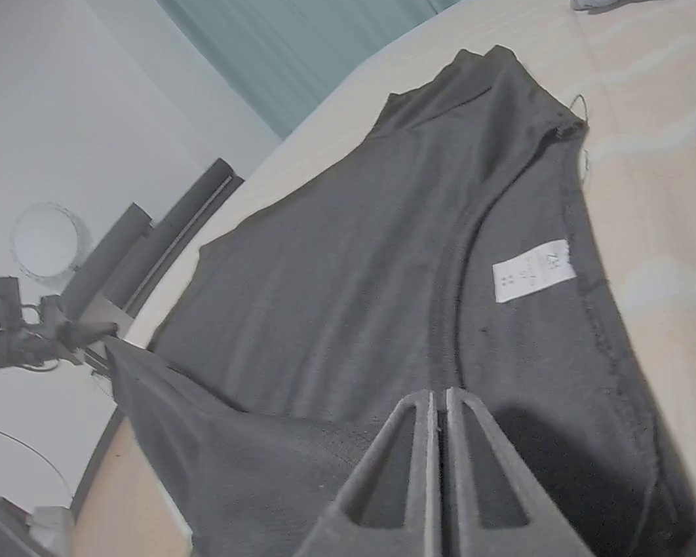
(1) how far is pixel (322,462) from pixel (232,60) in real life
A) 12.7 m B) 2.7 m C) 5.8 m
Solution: B
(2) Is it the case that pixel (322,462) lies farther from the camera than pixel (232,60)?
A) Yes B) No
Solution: B
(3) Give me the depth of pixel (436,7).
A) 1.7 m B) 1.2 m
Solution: B
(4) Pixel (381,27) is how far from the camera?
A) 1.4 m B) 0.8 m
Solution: A
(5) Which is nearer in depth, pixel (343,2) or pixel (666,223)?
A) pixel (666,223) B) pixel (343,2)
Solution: A
